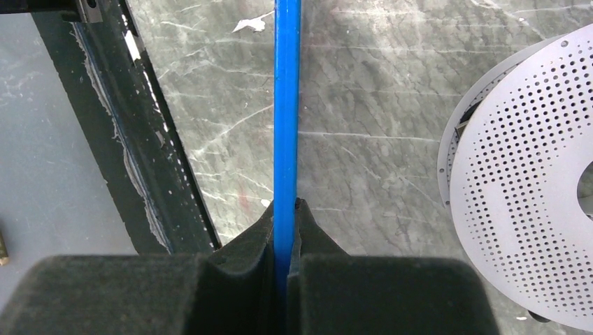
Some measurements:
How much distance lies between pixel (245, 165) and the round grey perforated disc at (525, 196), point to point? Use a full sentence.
A string stretched from pixel (245, 165) to the round grey perforated disc at (525, 196) would measure 0.240 metres.
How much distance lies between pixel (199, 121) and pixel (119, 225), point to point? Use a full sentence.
A string stretched from pixel (199, 121) to pixel (119, 225) would measure 0.186 metres.
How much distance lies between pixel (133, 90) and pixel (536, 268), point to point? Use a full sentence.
A string stretched from pixel (133, 90) to pixel (536, 268) would measure 0.401 metres.
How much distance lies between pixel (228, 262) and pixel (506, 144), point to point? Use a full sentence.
A string stretched from pixel (228, 262) to pixel (506, 144) would measure 0.191 metres.
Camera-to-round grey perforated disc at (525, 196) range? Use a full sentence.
The distance from the camera to the round grey perforated disc at (525, 196) is 0.193 metres.
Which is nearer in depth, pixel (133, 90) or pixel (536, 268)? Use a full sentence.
Between pixel (133, 90) and pixel (536, 268), the lens is nearest to pixel (536, 268).
